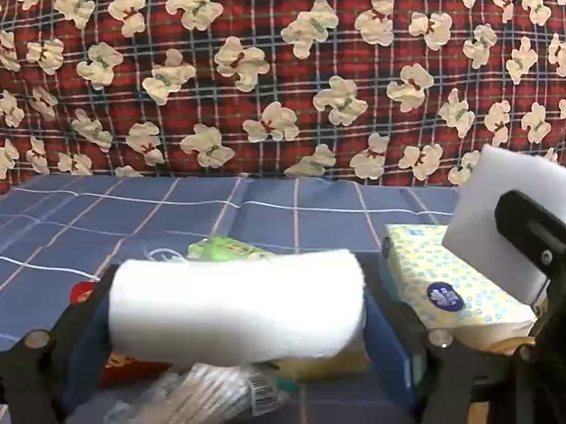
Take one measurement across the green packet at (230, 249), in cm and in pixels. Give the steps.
Physical size ≈ 6.3 cm
Endpoints: (187, 249), (262, 249)
Size in pixels = 262 − 187 = 75 px
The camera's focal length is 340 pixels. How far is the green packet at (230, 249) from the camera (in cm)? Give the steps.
Distance = focal length × physical size / size in pixels = 340 × 6.3 / 75 = 28.6 cm
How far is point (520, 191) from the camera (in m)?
0.106
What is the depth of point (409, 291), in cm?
18.7
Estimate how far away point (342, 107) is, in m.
0.459
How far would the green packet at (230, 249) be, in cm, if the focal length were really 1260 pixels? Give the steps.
Distance = focal length × physical size / size in pixels = 1260 × 6.3 / 75 = 105.8 cm
